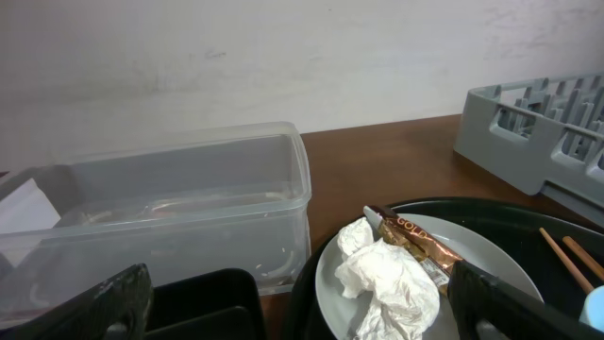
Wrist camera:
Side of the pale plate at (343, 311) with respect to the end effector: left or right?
Right, judging by the image.
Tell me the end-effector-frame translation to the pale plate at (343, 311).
It's 1.4 inches right, 6.2 inches down and 4.6 inches forward.
